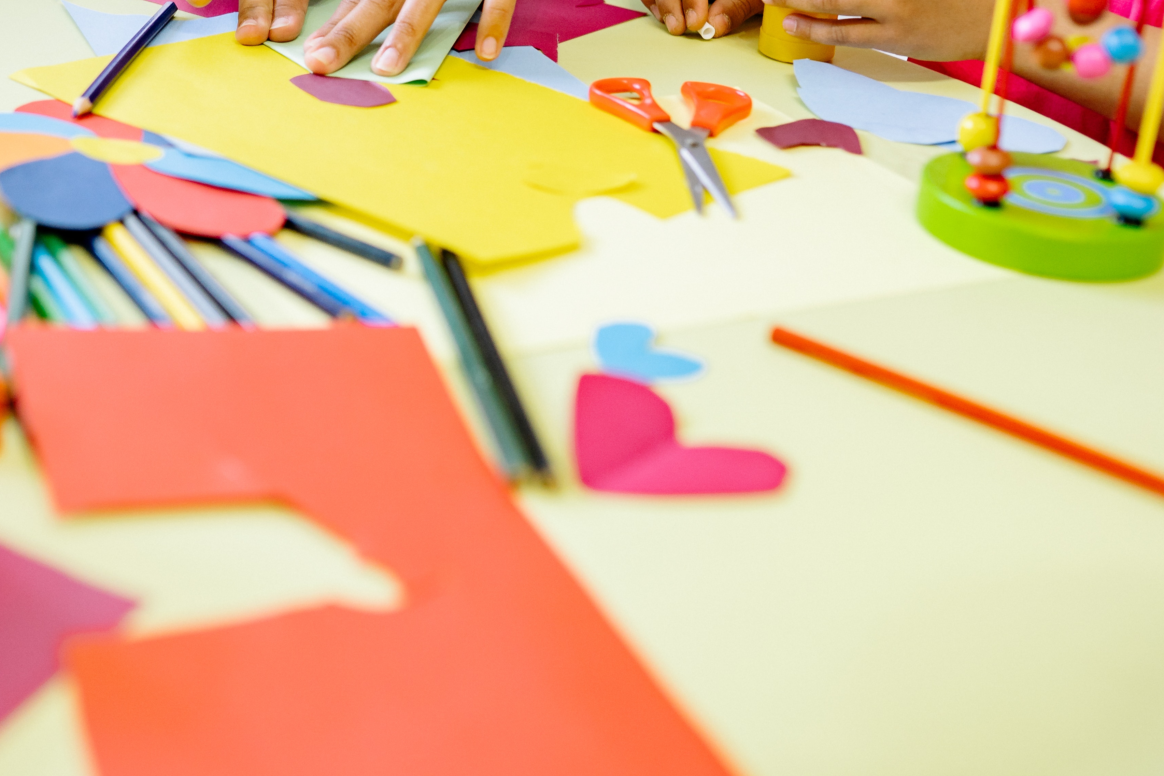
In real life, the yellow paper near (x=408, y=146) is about 0.276 metres long.
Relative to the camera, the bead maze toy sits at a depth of 0.662 metres.
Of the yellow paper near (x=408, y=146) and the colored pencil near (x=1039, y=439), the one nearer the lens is the colored pencil.
